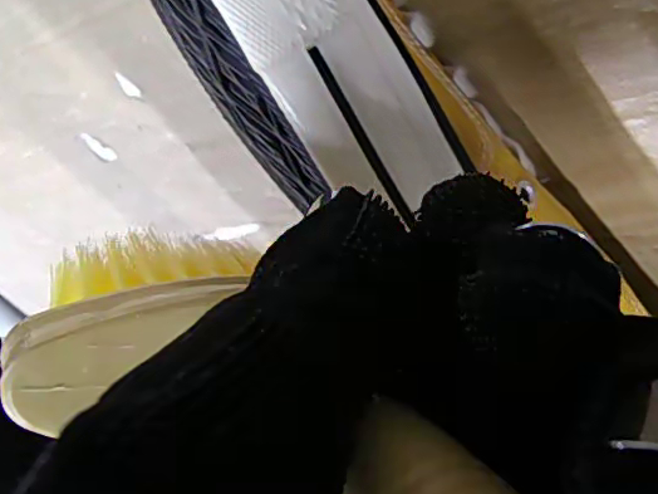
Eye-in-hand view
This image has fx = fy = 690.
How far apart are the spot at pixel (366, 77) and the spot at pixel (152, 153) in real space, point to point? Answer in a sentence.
I get 9.2 inches.

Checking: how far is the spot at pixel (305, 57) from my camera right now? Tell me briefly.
Approximately 6.4 inches.

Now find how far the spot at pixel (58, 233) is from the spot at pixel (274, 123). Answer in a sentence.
I get 17.4 inches.

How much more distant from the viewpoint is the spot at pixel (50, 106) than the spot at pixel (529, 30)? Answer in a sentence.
The spot at pixel (50, 106) is 9.0 inches farther back.

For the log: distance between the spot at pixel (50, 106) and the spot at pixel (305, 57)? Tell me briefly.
11.2 inches

